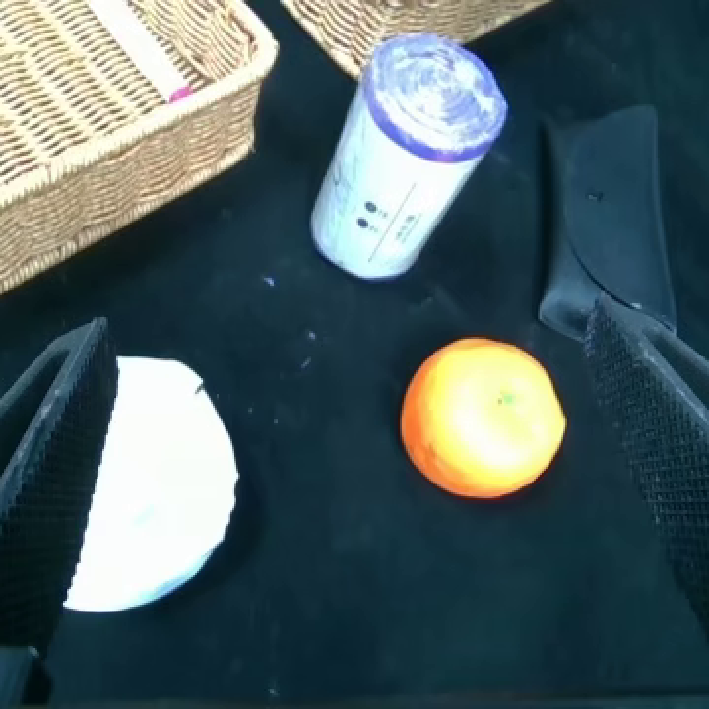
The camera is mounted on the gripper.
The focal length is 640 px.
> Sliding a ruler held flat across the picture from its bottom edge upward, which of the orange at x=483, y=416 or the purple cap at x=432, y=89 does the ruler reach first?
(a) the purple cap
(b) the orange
b
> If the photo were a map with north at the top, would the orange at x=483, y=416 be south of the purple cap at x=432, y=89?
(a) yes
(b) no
a
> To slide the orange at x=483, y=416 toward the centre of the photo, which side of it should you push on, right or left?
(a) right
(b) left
a
